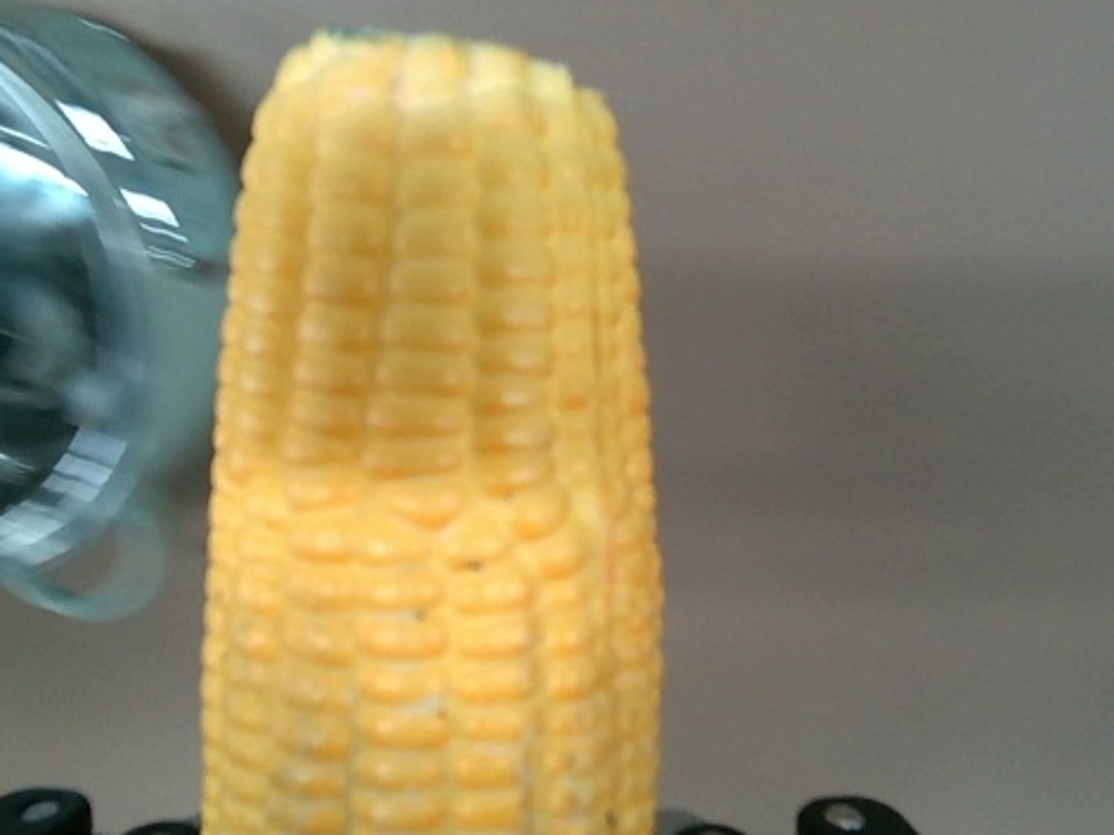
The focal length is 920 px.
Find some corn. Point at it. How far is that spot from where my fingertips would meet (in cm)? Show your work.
Where the fingertips would meet: pixel (470, 762), depth ~ 16.4 cm
Corn: pixel (434, 609), depth ~ 8.8 cm
Ahead = object depth - fingertip depth = 8.8 - 16.4 = -7.6 cm
Right of the fingertips ~ 0.1 cm
Down from the fingertips ~ -4.2 cm
Straight-line distance = sqrt(ahead**2 + right**2 + down**2) = sqrt((-7.6)**2 + 0.1**2 + (-4.2)**2) = 8.7 cm
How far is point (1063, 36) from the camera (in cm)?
40.4
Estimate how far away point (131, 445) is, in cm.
38.1
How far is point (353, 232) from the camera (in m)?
0.089
